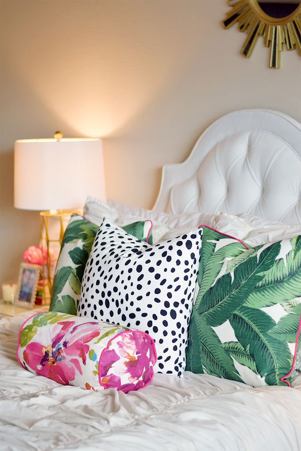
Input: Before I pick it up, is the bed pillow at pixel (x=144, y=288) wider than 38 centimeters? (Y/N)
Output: Y.
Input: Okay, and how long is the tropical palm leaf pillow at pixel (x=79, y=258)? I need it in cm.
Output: Approx. 45 centimeters.
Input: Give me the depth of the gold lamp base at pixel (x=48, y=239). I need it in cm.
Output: Approx. 353 centimeters.
